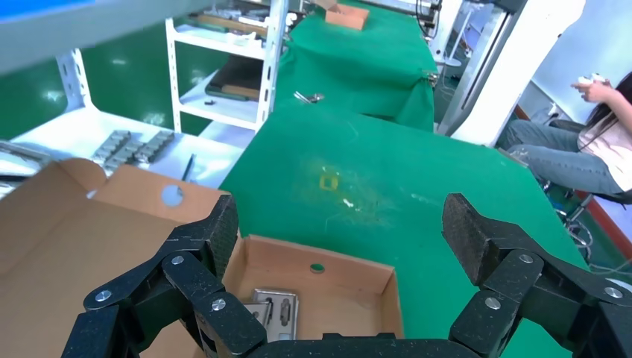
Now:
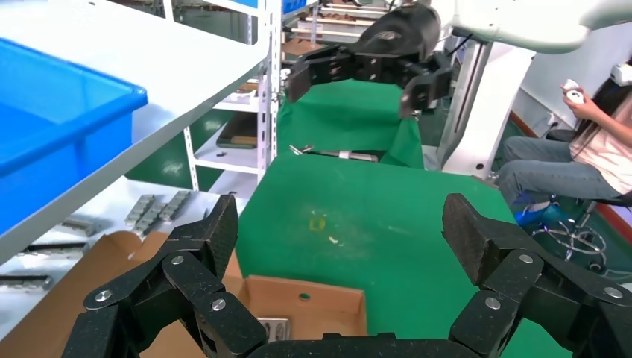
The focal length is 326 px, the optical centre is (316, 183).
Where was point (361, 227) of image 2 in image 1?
[380, 191]
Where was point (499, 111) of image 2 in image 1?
[514, 90]
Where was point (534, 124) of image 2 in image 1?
[534, 113]
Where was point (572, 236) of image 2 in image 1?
hidden
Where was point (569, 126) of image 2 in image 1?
[570, 118]
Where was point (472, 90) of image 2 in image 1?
[487, 66]
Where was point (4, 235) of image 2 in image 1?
out of view
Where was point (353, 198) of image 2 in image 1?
[370, 158]
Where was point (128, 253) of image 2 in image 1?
[88, 190]
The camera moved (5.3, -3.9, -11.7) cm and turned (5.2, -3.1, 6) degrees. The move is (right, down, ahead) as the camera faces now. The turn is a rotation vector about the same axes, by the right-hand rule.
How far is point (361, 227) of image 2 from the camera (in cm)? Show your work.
Same point in image 1: (380, 191)
Lens distortion: small
With the camera's turn undone = (380, 191) rotated by (-5.2, 3.1, -6) degrees = (401, 213)
Parallax in x = 401 - 361 = 40 px
Pixels from centre = 401 - 316 = 85 px
Depth = (focal length × move right - pixels from centre × move ahead) / parallax = (326 × 5.3 - 85 × (-11.7)) / 40 = (1727.8 - (-994.5)) / 40 = 2722.3 / 40 = 68.1 cm
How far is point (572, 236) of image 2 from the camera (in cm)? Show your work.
Same point in image 1: hidden, so can't triangulate
Depth ≈ 184.3 cm
